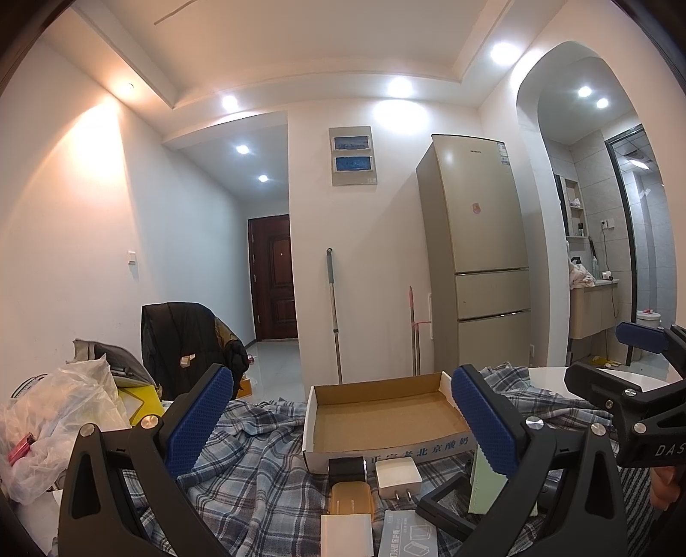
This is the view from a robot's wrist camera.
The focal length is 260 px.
> What's the range from the camera to the spot at pixel [254, 76]? Tell me briefly.
About 141 cm.
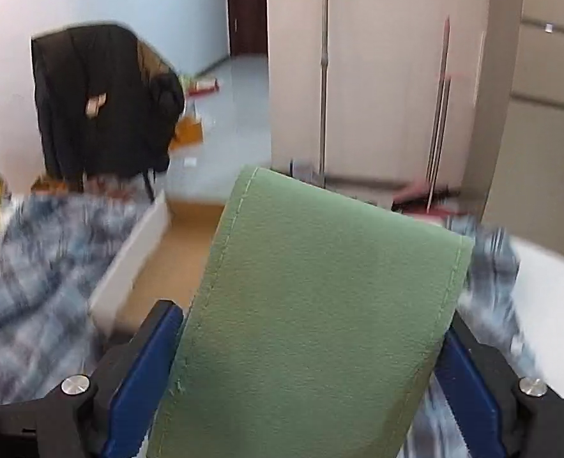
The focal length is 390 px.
> What's the range from the camera to the spot at pixel [293, 423]? Tell me briefly.
About 10 cm.
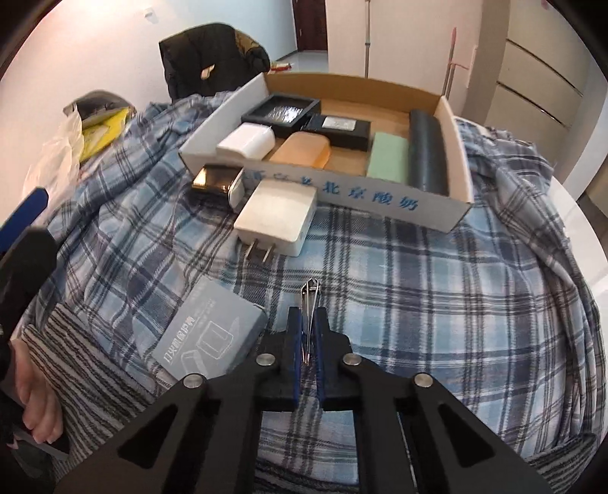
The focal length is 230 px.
> What's the range from the camera to the spot at pixel [284, 226]? Tell me briefly.
About 15 cm.
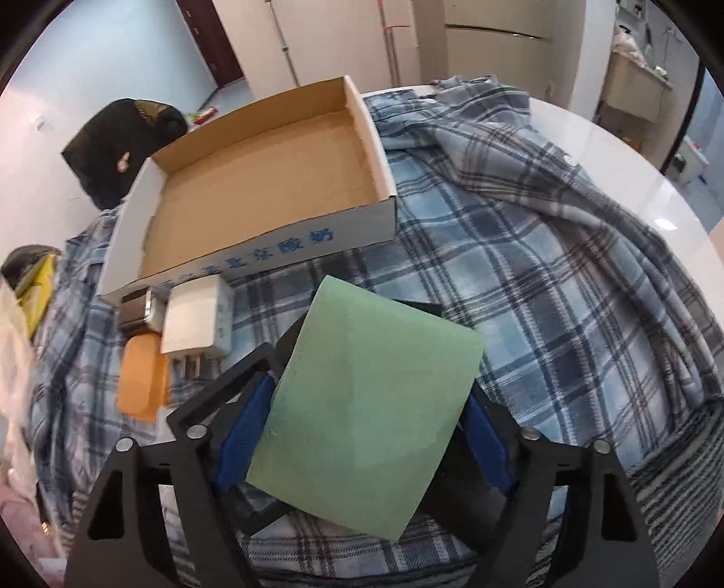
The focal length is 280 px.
> What's the range from the camera to the spot at pixel [381, 509]? Tell me briefly.
About 9 cm.
